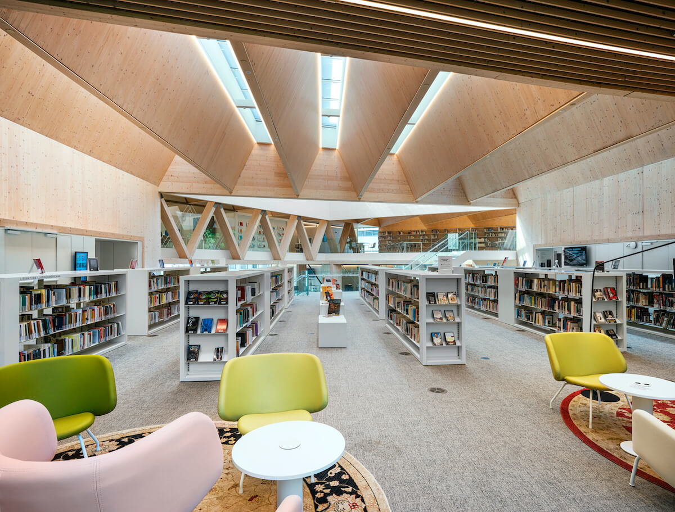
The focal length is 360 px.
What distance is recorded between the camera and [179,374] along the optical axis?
5465 mm

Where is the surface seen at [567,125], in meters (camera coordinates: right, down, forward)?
(5.41, -3.07, 8.45)

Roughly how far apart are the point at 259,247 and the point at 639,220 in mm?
14542

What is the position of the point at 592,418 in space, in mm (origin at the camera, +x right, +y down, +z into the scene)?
(2754, 1761, 3871)

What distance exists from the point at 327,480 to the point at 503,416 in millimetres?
2241

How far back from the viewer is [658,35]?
3.25 m

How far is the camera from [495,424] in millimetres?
3764

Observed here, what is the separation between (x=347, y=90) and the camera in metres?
8.14

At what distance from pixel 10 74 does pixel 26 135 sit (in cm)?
118

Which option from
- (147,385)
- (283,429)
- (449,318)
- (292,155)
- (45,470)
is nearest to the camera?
(45,470)

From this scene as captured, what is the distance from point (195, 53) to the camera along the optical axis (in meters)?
6.29

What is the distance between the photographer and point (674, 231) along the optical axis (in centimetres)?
888

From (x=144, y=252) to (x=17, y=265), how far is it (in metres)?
4.34

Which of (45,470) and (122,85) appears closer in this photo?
(45,470)

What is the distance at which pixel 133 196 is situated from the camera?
390 inches

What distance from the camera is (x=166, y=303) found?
9633 mm

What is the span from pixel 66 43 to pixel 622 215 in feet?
43.0

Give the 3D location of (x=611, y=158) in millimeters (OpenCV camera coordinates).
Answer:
(7911, -2829, 10367)

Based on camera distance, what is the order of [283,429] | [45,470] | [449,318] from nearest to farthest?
[45,470]
[283,429]
[449,318]

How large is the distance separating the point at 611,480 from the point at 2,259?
8.43 metres

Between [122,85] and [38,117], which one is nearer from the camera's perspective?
[122,85]

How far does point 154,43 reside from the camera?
5.49 m

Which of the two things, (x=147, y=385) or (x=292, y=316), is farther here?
(x=292, y=316)
